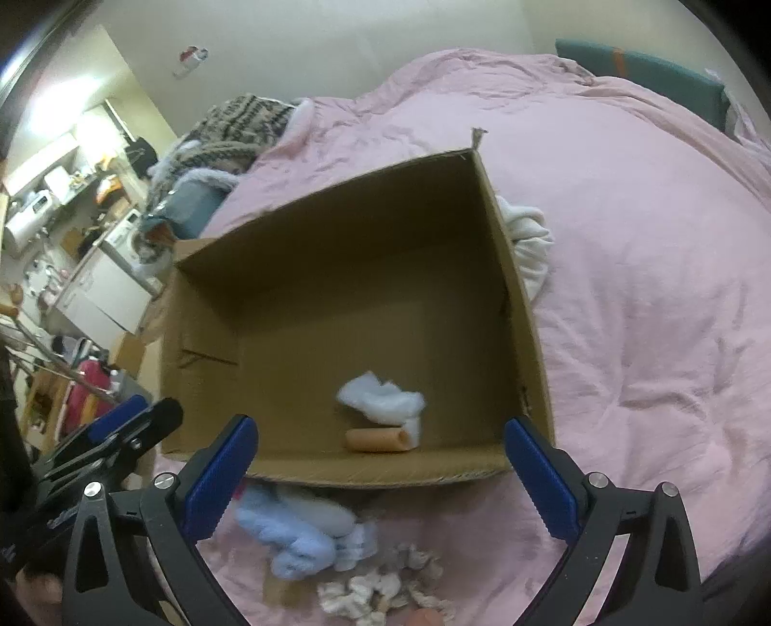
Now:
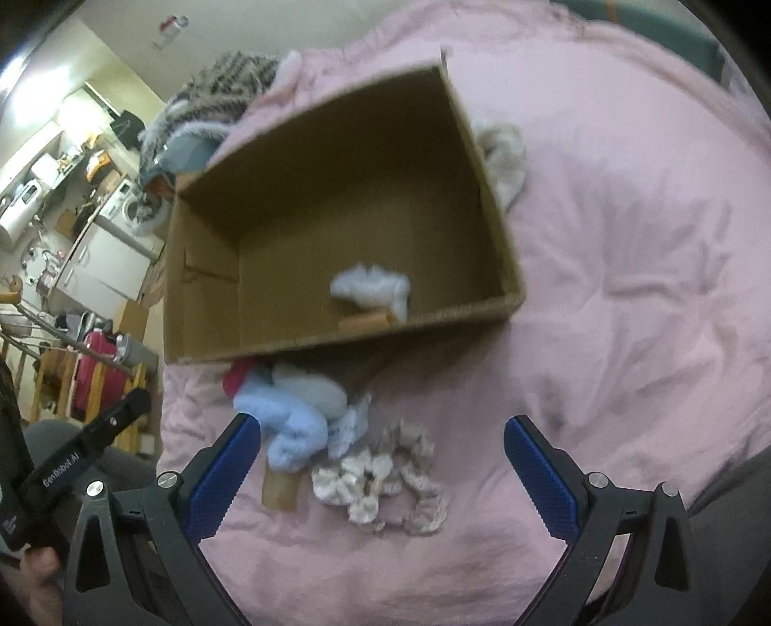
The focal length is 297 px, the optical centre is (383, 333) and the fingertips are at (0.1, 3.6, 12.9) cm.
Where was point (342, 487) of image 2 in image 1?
[350, 604]
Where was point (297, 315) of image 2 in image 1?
[300, 415]
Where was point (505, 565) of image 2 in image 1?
out of view
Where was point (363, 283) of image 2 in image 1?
[374, 399]
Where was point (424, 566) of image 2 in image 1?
out of view
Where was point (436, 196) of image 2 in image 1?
[455, 294]
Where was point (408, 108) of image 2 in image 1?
[433, 196]
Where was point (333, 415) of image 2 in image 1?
[340, 533]
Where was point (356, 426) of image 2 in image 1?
[364, 544]
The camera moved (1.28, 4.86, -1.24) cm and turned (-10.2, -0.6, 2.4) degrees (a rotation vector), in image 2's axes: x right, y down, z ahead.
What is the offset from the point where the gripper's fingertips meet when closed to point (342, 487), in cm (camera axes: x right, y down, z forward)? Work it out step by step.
Same point in image 1: (350, 604)
Lens distortion: too large to triangulate
Depth: about 16.6 cm
Right of the camera: about -2.5 cm
Down from the camera: about 9.6 cm
Offset = (right, down, depth) - fingertips = (-2.5, 9.6, 16.6) - (0.1, 3.6, 12.9) = (-2.6, 6.0, 3.7) cm
Is that point where the fingertips would close? no
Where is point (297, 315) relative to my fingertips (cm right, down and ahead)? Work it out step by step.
Same point in image 1: (300, 415)
Lens distortion: too large to triangulate
Depth: about 28.2 cm
Right of the camera: about -8.4 cm
Down from the camera: about -1.8 cm
Offset = (right, down, depth) - fingertips = (-8.4, -1.8, 28.2) - (0.1, 3.6, 12.9) = (-8.5, -5.4, 15.3) cm
Is that point where the fingertips would close? no
